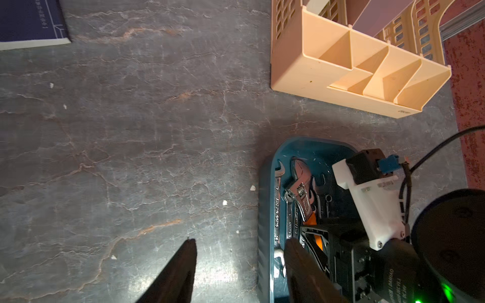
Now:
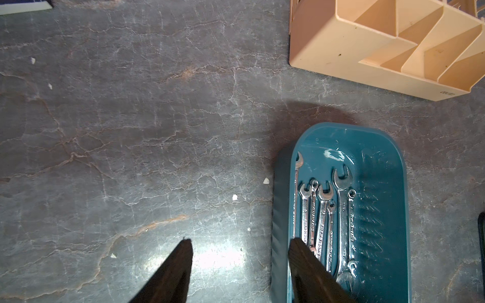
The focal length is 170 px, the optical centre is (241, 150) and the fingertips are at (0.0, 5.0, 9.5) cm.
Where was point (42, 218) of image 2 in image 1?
[51, 222]
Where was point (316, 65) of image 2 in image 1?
[293, 89]
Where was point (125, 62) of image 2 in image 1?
[131, 86]
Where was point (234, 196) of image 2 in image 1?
[224, 201]
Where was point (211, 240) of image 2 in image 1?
[204, 241]
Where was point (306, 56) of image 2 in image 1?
[284, 82]
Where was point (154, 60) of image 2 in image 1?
[156, 85]
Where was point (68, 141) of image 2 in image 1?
[78, 154]
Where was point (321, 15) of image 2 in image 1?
[292, 52]
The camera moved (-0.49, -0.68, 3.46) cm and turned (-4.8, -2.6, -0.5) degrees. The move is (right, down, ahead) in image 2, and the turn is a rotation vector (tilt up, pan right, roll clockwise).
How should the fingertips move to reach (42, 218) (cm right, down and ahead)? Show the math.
Same point in image 1: (51, 222)
Lens distortion: small
Corrected for the turn = (51, 222) rotated by (4.8, 2.6, 0.5) degrees = (72, 201)
Parallax in x = 72 - 42 = 30 px
Pixels from centre = 72 - 241 = -169 px
Depth = (focal length · move right - pixels from centre · move ahead) / parallax = (170 · (-0.49) - (-169) · 3.46) / 30 = (-83.3 - (-584.74)) / 30 = 501.44 / 30 = 16.7 cm
Right of the camera ≈ -19.6 cm
Down from the camera ≈ 6.3 cm
From the fingertips = (right, down, depth) - fingertips = (-19.6, 6.3, 16.7) - (0.0, 5.0, 9.5) = (-19.6, 1.3, 7.2) cm
Between the fingers? no
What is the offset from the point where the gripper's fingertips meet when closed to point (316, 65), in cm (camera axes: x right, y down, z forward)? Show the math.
Same point in image 1: (293, 89)
Lens distortion: small
Corrected for the turn = (293, 89) rotated by (4.8, 2.6, 0.5) degrees = (304, 72)
Parallax in x = 304 - 316 = -12 px
Pixels from centre = 304 - 241 = 63 px
Depth = (focal length · move right - pixels from centre · move ahead) / parallax = (170 · (-0.49) - 63 · 3.46) / (-12) = (-83.3 - 217.98) / (-12) = -301.28 / (-12) = 25.1 cm
Right of the camera ≈ 11.2 cm
Down from the camera ≈ -11.8 cm
From the fingertips = (right, down, depth) - fingertips = (11.2, -11.8, 25.1) - (0.0, 5.0, 9.5) = (11.2, -16.8, 15.6) cm
Between the fingers? no
